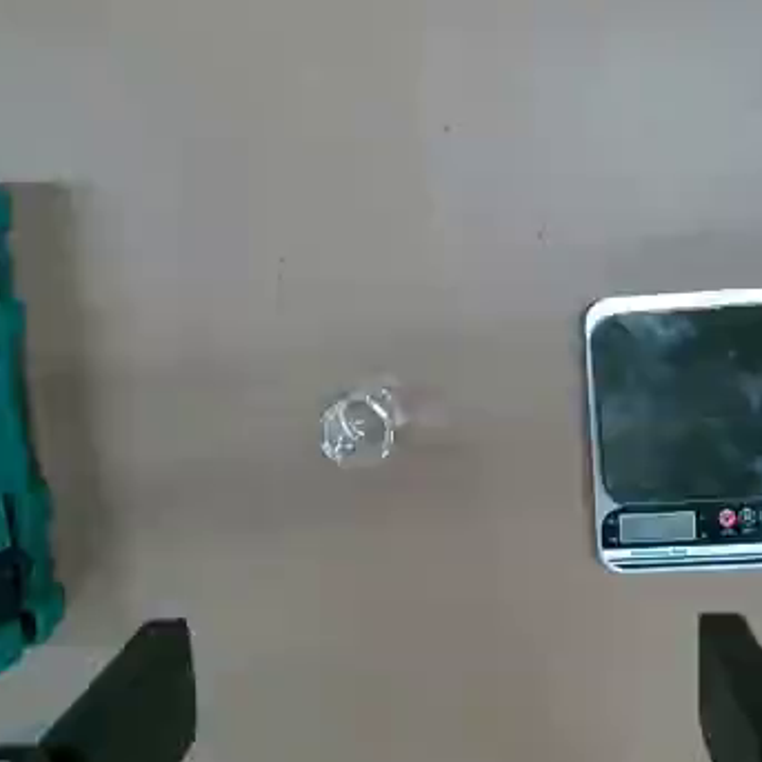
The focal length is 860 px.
teleop here, will the cup at (358, 429) fit between the pads at 4 inches open? Write 1 for yes and 0 for no.
1

Estimate the camera's range to the cup at (358, 429). (in inches) Round it. Digits only.
25

